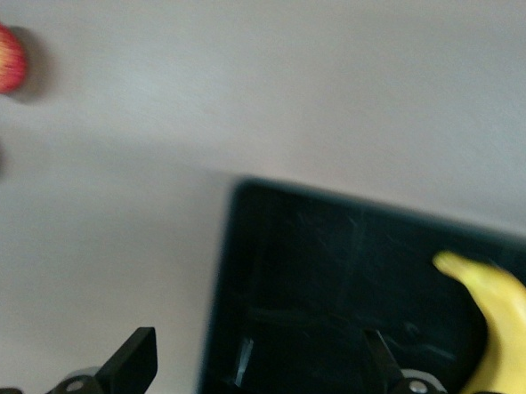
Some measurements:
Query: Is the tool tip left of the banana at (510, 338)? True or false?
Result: True
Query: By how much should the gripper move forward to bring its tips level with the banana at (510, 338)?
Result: 3.8 in along the approach axis.
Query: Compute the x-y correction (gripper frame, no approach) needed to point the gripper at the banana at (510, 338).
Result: It's 7.4 in right and 1.5 in down in the gripper's frame.
